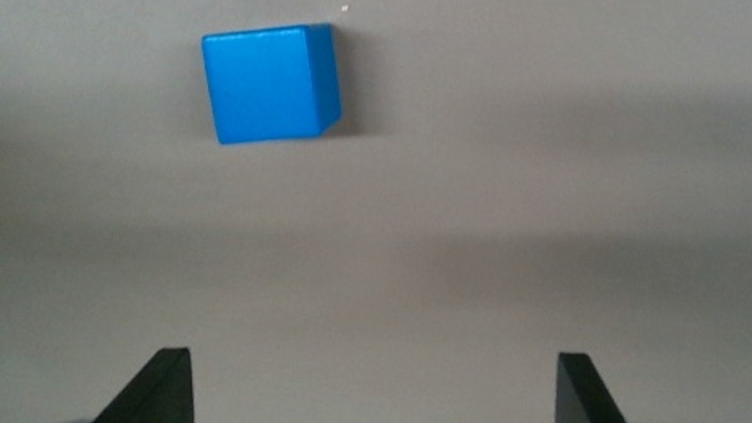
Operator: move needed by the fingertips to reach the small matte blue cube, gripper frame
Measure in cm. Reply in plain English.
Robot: It's 5.3 cm to the left, 7.3 cm up and 12.0 cm forward.
